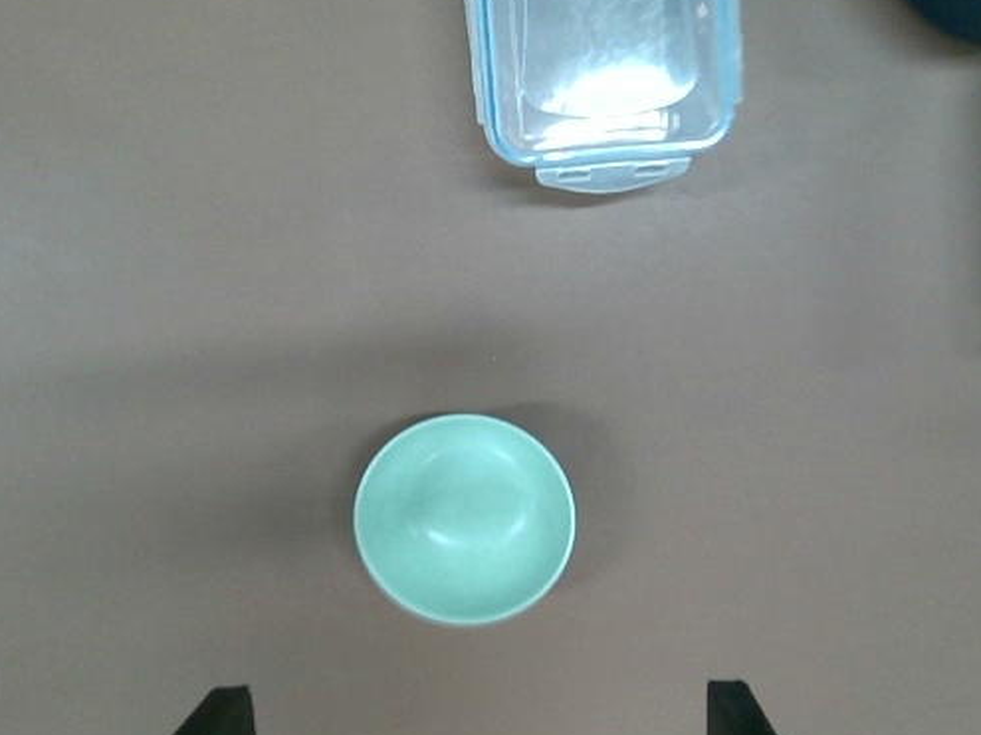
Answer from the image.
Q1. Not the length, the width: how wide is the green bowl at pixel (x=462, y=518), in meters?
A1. about 0.138 meters

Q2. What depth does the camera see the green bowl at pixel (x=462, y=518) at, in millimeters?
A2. about 510 millimeters

